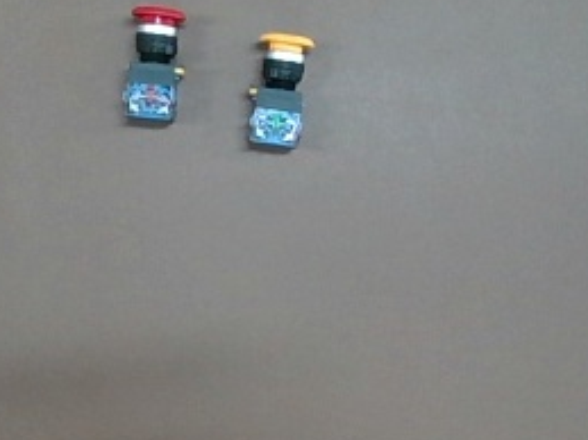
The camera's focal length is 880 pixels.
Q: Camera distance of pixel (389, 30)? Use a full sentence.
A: The distance between the lens and pixel (389, 30) is 25.7 inches.
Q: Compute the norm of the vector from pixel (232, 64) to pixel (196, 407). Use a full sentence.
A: The actual distance between pixel (232, 64) and pixel (196, 407) is close to 10.0 inches.
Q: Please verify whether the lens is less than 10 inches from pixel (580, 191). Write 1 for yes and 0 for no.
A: 0
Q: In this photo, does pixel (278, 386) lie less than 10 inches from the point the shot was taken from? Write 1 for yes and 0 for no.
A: 0
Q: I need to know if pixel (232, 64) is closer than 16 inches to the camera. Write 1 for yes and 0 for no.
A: 0
